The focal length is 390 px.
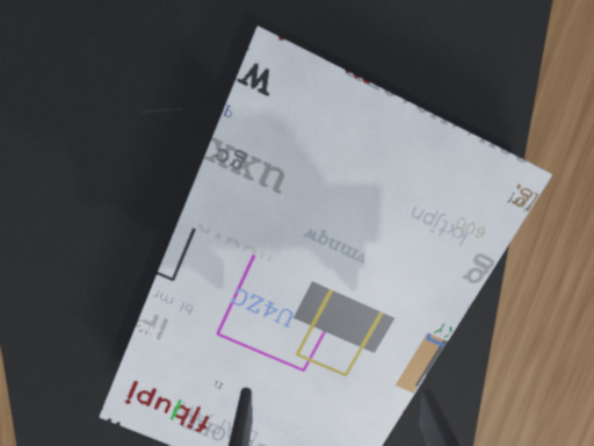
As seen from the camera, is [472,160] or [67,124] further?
[67,124]

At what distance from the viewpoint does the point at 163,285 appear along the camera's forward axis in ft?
0.534

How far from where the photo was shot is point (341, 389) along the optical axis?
17.3 cm

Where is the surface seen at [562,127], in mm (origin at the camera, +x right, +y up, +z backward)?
(117, 42, -171)

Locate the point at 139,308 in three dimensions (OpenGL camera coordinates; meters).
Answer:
(-0.079, -0.043, -0.195)

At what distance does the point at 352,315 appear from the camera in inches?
6.48

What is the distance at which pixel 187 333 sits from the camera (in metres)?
0.168

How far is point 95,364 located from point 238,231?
0.118 metres

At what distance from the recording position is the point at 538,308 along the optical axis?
0.192 metres

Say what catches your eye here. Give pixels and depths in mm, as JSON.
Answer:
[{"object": "book", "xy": [316, 260], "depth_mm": 159}]

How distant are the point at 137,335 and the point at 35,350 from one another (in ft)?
0.253

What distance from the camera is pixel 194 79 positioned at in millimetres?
169

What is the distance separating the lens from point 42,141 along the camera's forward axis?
0.578 feet

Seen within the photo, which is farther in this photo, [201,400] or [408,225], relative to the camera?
[201,400]

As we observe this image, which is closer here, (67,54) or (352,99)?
(352,99)

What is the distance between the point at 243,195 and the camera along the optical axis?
15.3 centimetres

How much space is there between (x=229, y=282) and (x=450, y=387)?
0.132m

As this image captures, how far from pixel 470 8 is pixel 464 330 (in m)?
0.147
